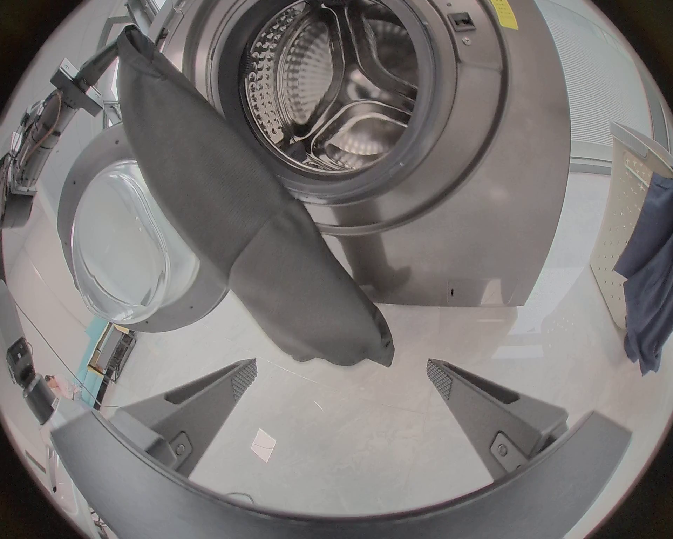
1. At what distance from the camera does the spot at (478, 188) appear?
About 6.7 in.
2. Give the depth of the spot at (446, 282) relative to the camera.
About 12.1 in.
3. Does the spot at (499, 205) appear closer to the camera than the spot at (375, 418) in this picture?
Yep.
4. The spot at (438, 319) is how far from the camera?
About 14.3 in.
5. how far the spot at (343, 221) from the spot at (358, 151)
About 11.5 in.
